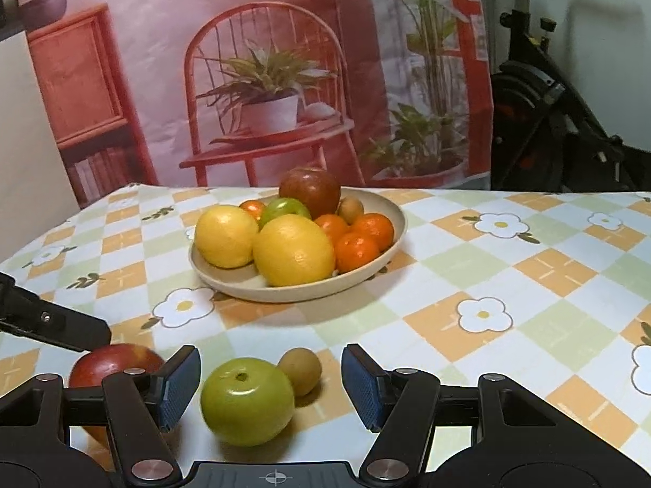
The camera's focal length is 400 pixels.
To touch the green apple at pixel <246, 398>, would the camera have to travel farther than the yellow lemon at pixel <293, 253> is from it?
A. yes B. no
B

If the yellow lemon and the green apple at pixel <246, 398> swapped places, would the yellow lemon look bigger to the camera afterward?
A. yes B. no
A

